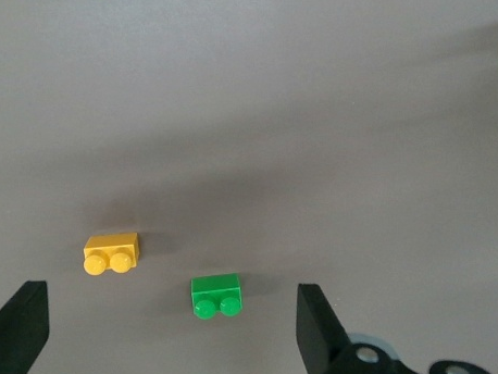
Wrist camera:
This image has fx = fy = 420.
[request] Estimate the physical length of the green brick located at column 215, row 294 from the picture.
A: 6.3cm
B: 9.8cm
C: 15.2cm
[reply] A
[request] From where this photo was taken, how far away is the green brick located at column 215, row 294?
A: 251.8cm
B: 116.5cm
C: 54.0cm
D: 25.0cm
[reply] C
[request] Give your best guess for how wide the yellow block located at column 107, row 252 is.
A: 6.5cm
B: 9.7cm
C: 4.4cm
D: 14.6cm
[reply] A
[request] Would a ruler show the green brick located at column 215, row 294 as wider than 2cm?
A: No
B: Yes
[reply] B
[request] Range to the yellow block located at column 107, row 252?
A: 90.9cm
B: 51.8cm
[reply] B
